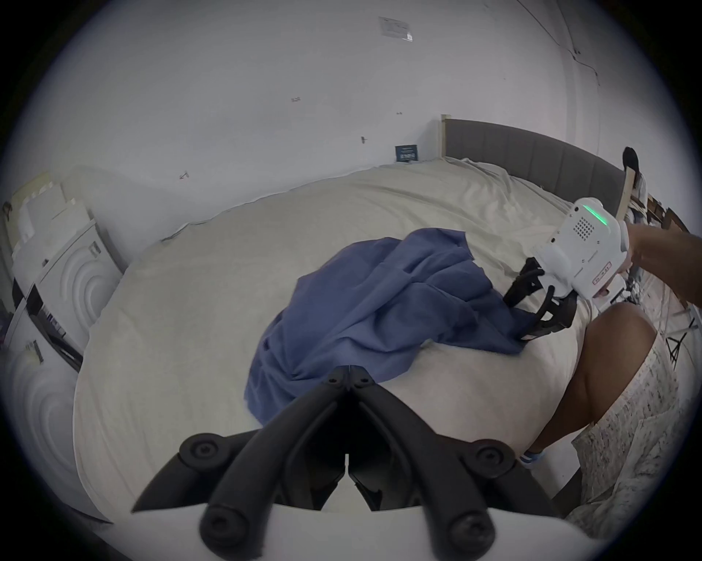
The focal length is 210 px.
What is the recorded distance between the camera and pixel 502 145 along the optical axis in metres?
0.747

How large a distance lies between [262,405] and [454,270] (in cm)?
32.8

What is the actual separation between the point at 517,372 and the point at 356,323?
9.43 inches

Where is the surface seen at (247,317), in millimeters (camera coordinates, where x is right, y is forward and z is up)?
(-183, 333, -64)

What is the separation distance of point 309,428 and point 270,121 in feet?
3.813

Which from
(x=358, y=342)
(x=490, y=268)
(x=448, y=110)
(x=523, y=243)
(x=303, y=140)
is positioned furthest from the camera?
(x=448, y=110)

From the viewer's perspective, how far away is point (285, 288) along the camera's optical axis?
1.243 ft

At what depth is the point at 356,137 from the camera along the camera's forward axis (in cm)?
99.3

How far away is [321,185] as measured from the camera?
2.854 feet

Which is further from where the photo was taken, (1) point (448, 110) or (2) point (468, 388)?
(1) point (448, 110)

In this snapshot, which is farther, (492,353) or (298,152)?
(298,152)

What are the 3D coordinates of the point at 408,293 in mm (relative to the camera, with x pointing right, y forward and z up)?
(78, 278, -17)

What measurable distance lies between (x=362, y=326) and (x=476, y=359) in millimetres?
168

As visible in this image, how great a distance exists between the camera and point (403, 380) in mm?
234

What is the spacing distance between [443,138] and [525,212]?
36.94 inches

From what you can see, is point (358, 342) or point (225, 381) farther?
point (225, 381)

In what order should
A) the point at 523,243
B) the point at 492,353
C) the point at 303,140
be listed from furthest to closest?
the point at 303,140, the point at 523,243, the point at 492,353

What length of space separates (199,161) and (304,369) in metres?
1.110

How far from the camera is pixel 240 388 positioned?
0.781 feet

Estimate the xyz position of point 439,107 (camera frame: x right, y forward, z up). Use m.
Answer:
(0.611, 1.018, 1.205)

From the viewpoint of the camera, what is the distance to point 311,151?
950 millimetres

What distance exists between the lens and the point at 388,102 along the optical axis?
0.916m

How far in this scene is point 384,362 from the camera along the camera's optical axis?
218mm
